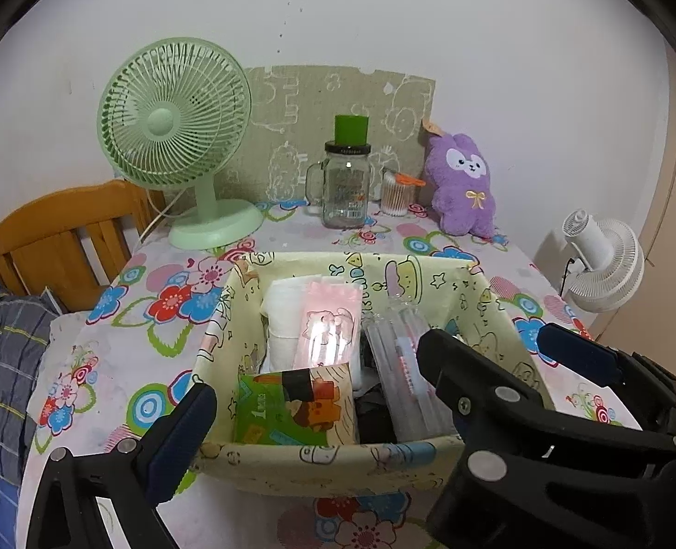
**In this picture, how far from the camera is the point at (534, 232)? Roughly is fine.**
Approximately 68cm.

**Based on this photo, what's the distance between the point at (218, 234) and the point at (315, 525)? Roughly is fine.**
Approximately 40cm.

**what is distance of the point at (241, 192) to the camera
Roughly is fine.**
Approximately 55cm.

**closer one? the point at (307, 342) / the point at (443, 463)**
The point at (443, 463).

